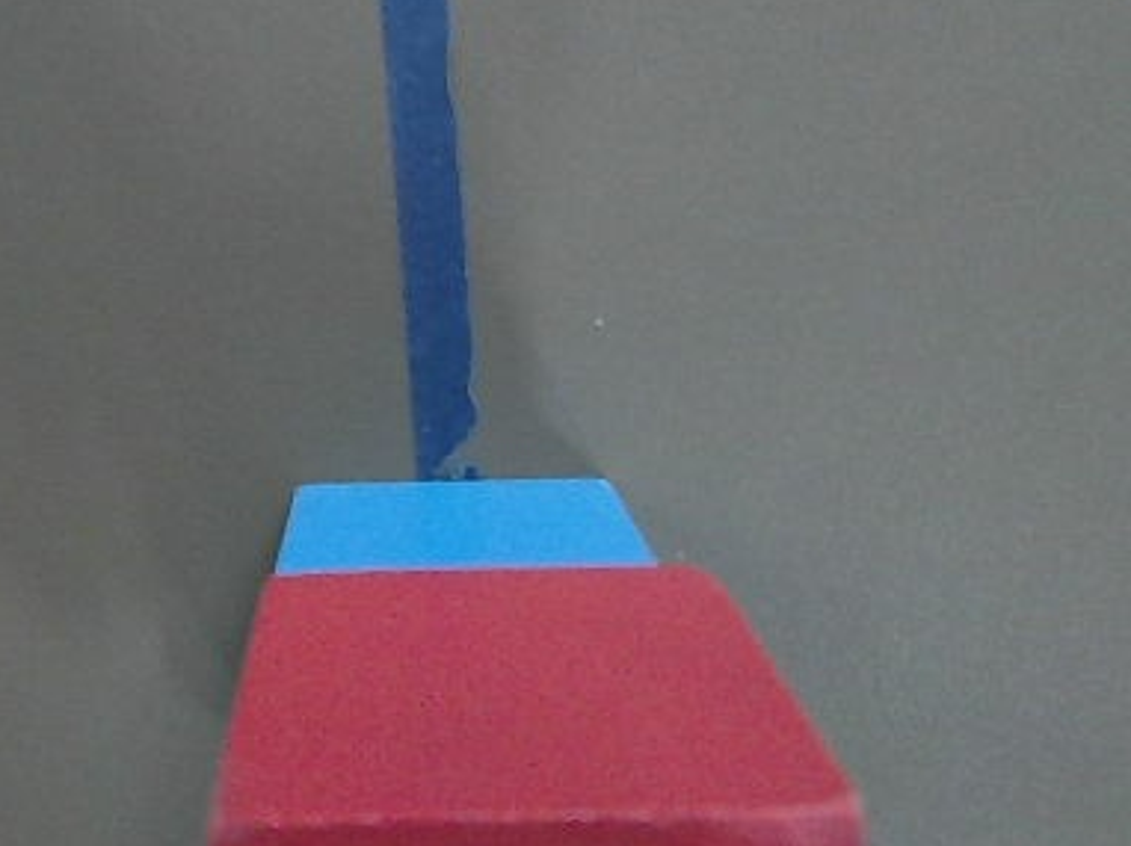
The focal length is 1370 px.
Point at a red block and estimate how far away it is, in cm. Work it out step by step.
Location: (528, 764)
Endpoints: (226, 760), (833, 760)
Span in pixels = 833 − 226 = 607 px
True span ≈ 5.1 cm
Depth = focal length × true span / span in pixels = 1370 × 5.1 / 607 = 11.5 cm
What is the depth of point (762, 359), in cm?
20.8
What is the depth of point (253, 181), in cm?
20.5
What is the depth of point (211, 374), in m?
0.208
